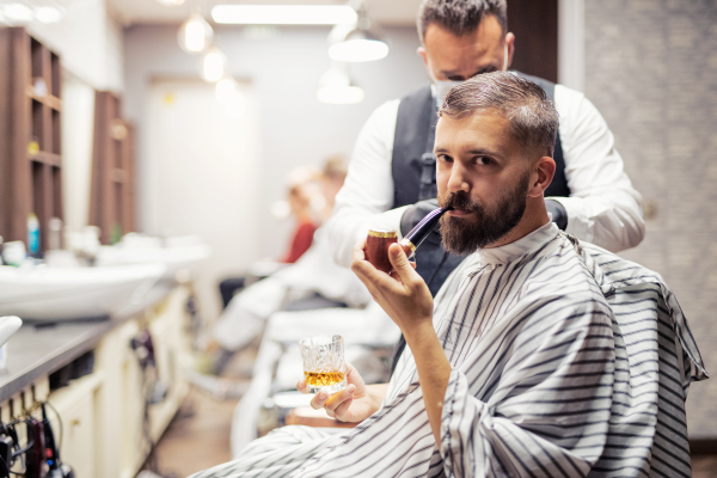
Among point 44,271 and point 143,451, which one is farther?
point 143,451

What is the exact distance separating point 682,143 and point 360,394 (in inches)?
84.0

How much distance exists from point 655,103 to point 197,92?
4.33 metres

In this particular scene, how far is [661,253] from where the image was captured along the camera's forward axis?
102 inches

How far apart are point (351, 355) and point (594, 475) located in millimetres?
1680

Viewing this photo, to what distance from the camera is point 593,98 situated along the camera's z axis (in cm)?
253

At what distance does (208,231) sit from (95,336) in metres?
3.93

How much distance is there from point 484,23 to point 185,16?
4.64 m

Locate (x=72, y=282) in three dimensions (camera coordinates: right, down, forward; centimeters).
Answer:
(-90, 14, 178)

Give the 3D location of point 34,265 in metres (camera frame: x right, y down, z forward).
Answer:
(-1.11, 0.09, 1.95)

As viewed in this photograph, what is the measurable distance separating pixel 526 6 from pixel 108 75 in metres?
3.70

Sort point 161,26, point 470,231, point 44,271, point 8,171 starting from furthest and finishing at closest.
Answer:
point 161,26, point 8,171, point 44,271, point 470,231

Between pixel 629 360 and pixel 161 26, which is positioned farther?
pixel 161 26

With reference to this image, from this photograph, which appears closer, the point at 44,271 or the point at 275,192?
the point at 44,271

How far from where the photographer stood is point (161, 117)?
557 cm

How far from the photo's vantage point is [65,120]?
3297mm

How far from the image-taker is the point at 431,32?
50.9 inches

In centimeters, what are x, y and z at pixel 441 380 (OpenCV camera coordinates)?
(12, 20, 81)

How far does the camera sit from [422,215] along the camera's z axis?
3.87 feet

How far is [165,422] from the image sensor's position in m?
3.17

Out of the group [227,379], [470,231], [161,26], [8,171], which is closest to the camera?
[470,231]

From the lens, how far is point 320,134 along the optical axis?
221 inches

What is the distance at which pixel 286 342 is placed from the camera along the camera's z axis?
8.68 ft
